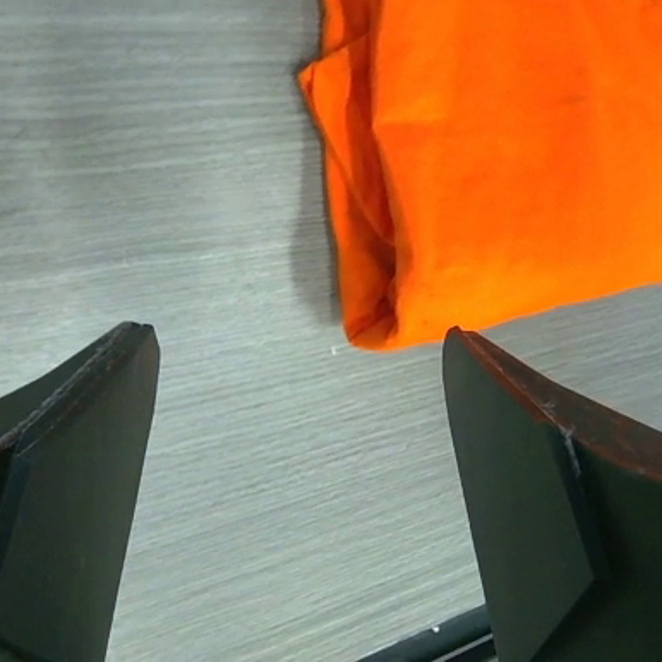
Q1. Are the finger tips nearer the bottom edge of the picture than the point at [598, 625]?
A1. no

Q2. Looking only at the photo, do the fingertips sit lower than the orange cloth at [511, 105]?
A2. yes

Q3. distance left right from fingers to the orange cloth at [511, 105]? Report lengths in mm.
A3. 86 millimetres to the right

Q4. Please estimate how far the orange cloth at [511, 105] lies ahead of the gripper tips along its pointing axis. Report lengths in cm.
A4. 14.2 centimetres

